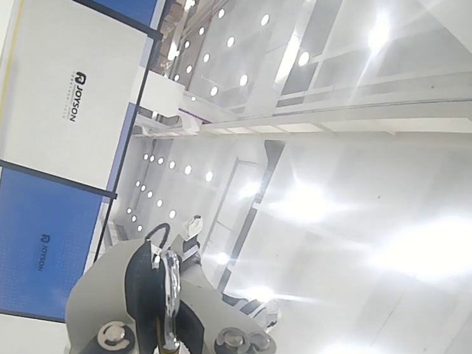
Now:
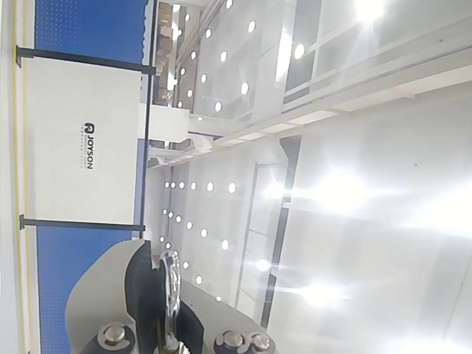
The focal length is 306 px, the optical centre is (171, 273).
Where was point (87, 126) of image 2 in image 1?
[78, 75]
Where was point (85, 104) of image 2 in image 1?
[81, 51]
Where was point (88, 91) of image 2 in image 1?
[87, 38]
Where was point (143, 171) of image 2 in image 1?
[127, 137]
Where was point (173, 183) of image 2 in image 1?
[152, 157]
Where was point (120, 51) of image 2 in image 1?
[130, 6]
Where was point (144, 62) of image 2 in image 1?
[152, 25]
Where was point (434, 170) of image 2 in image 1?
[393, 206]
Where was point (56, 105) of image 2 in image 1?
[49, 44]
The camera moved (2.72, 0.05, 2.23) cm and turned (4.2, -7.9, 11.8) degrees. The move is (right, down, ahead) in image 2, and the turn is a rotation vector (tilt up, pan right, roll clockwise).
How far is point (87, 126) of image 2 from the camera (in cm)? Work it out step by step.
Same point in image 1: (78, 75)
Lens distortion: small
Without the rotation = (78, 75) rotated by (-4.2, 7.9, -11.8) degrees = (92, 129)
Shift in x = 92 - 87 = 5 px, too small to triangulate
Depth: about 285.4 cm
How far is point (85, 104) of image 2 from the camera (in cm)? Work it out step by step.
Same point in image 1: (81, 51)
Lens distortion: too large to triangulate
Depth: about 279.6 cm
